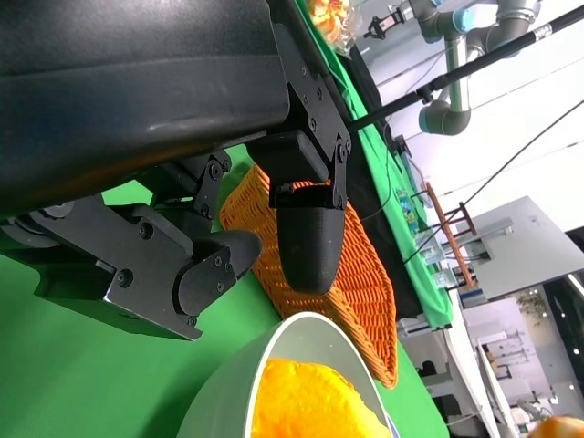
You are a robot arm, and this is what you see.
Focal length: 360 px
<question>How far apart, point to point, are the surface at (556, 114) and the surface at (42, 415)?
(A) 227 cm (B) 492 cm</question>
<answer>A</answer>
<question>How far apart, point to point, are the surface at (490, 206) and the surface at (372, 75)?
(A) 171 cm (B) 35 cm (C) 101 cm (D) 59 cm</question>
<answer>C</answer>
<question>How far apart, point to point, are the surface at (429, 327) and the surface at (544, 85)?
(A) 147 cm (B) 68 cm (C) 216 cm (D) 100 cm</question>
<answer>A</answer>
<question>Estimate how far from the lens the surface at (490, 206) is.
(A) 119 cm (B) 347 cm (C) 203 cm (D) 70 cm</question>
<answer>C</answer>
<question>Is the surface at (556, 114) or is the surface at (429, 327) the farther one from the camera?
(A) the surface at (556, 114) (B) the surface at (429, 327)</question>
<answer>A</answer>
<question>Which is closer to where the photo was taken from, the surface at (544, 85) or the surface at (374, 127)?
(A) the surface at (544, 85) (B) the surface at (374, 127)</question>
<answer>B</answer>
